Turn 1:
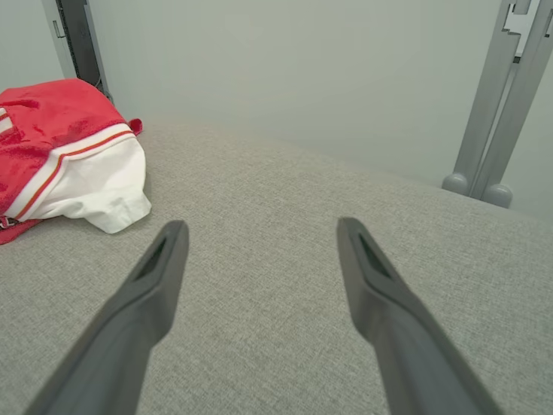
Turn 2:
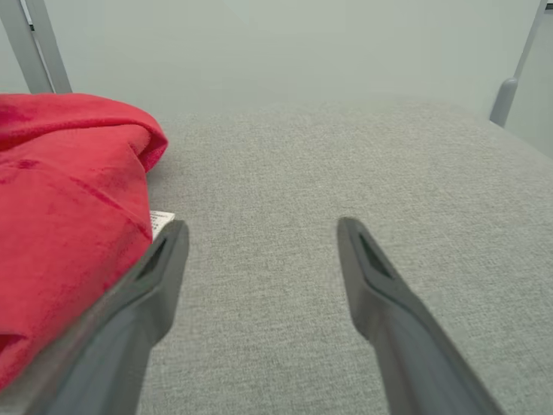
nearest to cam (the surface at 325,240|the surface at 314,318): The surface at 314,318.
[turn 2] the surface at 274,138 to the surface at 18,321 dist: 25.6 centimeters.
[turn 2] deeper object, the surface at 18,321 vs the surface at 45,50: The surface at 45,50.
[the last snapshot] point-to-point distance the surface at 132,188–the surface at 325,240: 12.8 centimeters.
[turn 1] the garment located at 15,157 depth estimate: 28.1 centimeters.
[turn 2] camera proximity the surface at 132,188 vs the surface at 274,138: The surface at 132,188.
